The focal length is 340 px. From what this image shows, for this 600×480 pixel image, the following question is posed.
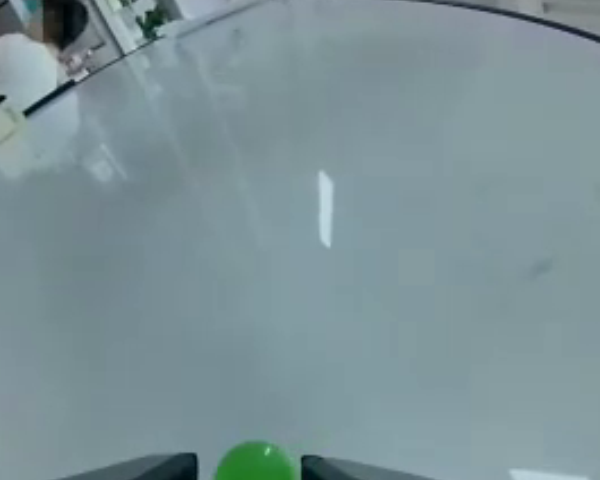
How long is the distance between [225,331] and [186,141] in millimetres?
234

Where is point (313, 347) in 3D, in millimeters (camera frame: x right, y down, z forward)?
(7, 51, 157)

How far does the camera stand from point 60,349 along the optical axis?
0.184 meters

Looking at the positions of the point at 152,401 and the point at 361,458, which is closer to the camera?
the point at 361,458

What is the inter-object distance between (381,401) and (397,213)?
11.2 centimetres

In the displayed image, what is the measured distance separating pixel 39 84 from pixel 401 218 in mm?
1603

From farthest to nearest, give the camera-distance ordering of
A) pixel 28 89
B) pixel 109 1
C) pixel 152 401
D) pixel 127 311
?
pixel 109 1, pixel 28 89, pixel 127 311, pixel 152 401

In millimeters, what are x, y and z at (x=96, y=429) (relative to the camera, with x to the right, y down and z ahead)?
(-106, 98, 143)

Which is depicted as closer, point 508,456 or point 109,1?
point 508,456

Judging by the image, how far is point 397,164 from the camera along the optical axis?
23.7 cm

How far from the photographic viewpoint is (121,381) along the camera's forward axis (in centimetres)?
16.1

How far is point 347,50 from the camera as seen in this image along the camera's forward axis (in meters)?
0.413

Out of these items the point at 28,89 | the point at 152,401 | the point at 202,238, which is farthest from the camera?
the point at 28,89

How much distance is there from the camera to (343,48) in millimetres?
422

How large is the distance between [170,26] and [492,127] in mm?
885

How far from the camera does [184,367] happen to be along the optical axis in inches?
6.33

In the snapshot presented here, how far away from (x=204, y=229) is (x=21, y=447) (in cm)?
18.5

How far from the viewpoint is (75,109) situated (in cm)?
59.3

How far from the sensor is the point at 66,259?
249 millimetres

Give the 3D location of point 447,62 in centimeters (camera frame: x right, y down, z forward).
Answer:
(15.7, -18.8, 34.0)

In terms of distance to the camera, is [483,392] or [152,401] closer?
[483,392]

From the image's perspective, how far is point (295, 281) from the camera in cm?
18.5

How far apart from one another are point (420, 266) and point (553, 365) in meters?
0.079
